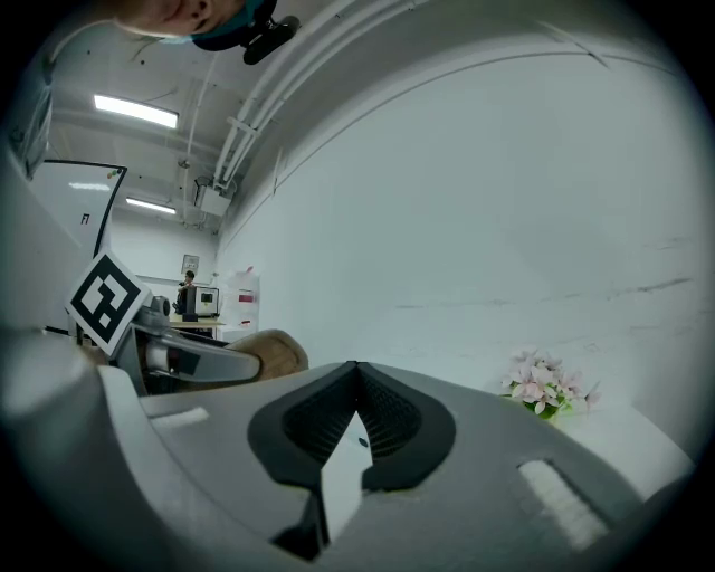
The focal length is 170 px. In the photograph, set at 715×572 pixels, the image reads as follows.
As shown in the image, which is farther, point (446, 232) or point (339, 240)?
point (339, 240)

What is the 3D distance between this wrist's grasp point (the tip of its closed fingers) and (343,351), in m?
0.585

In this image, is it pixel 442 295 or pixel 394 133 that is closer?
pixel 442 295

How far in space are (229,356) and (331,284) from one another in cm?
60.8

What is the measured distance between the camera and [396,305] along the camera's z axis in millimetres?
531

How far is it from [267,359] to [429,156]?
71.4 cm

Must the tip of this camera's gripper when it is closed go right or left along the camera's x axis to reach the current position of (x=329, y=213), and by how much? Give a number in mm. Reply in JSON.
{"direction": "left", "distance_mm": 136}

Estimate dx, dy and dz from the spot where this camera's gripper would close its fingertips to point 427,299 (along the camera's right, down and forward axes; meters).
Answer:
(0.209, -0.005, 0.363)

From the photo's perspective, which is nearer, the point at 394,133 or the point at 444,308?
the point at 444,308

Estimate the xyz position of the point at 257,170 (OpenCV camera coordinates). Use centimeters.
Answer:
(-146.8, -165.9, 199.0)

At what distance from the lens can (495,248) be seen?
36.3 cm

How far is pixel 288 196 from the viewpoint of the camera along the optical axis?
113.6cm

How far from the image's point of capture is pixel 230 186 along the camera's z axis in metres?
2.301

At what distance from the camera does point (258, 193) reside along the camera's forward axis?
1.741 meters

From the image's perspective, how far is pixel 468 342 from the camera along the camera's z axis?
0.383 m

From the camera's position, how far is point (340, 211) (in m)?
0.746

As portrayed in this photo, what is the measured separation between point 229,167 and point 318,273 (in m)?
2.140

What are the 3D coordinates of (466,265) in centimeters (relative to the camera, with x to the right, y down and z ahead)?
(29.2, -4.9, 40.9)

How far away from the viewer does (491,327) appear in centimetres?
35.3

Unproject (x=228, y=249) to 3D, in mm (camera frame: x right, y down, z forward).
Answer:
(-2307, -605, 2560)

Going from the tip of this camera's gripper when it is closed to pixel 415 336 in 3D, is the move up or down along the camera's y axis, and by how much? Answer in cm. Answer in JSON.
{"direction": "down", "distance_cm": 10.7}

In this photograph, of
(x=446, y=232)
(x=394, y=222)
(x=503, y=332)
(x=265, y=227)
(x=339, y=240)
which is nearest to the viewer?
(x=503, y=332)

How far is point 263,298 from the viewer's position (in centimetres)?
120.7

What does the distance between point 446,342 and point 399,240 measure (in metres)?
0.346

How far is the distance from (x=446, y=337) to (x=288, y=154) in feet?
6.513

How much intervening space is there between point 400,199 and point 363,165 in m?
0.300

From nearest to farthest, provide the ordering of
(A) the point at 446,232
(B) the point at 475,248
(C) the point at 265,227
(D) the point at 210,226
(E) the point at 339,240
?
(B) the point at 475,248 < (A) the point at 446,232 < (E) the point at 339,240 < (C) the point at 265,227 < (D) the point at 210,226
